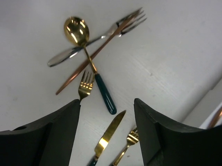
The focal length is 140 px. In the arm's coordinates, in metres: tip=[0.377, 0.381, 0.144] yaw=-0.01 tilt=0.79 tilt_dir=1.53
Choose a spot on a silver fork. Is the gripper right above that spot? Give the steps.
Silver fork: at (87, 42)
Going straight down, the gripper lands at: (107, 89)
Gap right in the image ≈ -0.035 m
Gap up in the image ≈ 0.085 m
Image right, in the arm's axes = (cos(yaw), sin(yaw)) = (cos(-0.01), sin(-0.01)) = (1.000, -0.010)
Image up, in the arm's axes = (-sin(yaw), cos(yaw)) = (0.010, 1.000)
Move = gap right · image right + gap up · image up = -0.035 · (1.000, -0.010) + 0.085 · (0.010, 1.000) = (-0.034, 0.085) m
New position = tip + move = (0.377, 0.381) + (-0.034, 0.085) = (0.343, 0.466) m
Distance to move = √((-0.034)² + 0.085²) = 0.092 m
Lined up (within 0.02 m)? 0.092 ≥ 0.02, so no
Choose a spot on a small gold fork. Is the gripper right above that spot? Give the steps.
Small gold fork: at (86, 84)
Going straight down, the gripper lands at: (107, 89)
Gap right in the image ≈ -0.039 m
Gap up in the image ≈ 0.010 m
Image right, in the arm's axes = (cos(yaw), sin(yaw)) = (cos(-0.01), sin(-0.01)) = (1.000, -0.010)
Image up, in the arm's axes = (-sin(yaw), cos(yaw)) = (0.010, 1.000)
Move = gap right · image right + gap up · image up = -0.039 · (1.000, -0.010) + 0.010 · (0.010, 1.000) = (-0.039, 0.010) m
New position = tip + move = (0.377, 0.381) + (-0.039, 0.010) = (0.338, 0.391) m
Distance to move = √((-0.039)² + 0.010²) = 0.040 m
Lined up (within 0.02 m)? 0.040 ≥ 0.02, so no
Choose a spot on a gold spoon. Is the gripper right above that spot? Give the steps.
Gold spoon: at (76, 31)
Going straight down, the gripper lands at: (107, 89)
Gap right in the image ≈ -0.048 m
Gap up in the image ≈ 0.100 m
Image right, in the arm's axes = (cos(yaw), sin(yaw)) = (cos(-0.01), sin(-0.01)) = (1.000, -0.010)
Image up, in the arm's axes = (-sin(yaw), cos(yaw)) = (0.010, 1.000)
Move = gap right · image right + gap up · image up = -0.048 · (1.000, -0.010) + 0.100 · (0.010, 1.000) = (-0.047, 0.100) m
New position = tip + move = (0.377, 0.381) + (-0.047, 0.100) = (0.330, 0.481) m
Distance to move = √((-0.047)² + 0.100²) = 0.110 m
Lined up (within 0.02 m)? 0.110 ≥ 0.02, so no
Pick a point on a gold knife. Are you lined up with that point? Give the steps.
Gold knife: at (108, 136)
Going straight down, the gripper lands at: (107, 89)
Gap right in the image ≈ 0.000 m
Gap up in the image ≈ -0.095 m
Image right, in the arm's axes = (cos(yaw), sin(yaw)) = (cos(-0.01), sin(-0.01)) = (1.000, -0.010)
Image up, in the arm's axes = (-sin(yaw), cos(yaw)) = (0.010, 1.000)
Move = gap right · image right + gap up · image up = 0.000 · (1.000, -0.010) + (-0.095) · (0.010, 1.000) = (-0.001, -0.095) m
New position = tip + move = (0.377, 0.381) + (-0.001, -0.095) = (0.376, 0.286) m
Distance to move = √((-0.001)² + (-0.095)²) = 0.095 m
Lined up (within 0.02 m)? 0.095 ≥ 0.02, so no
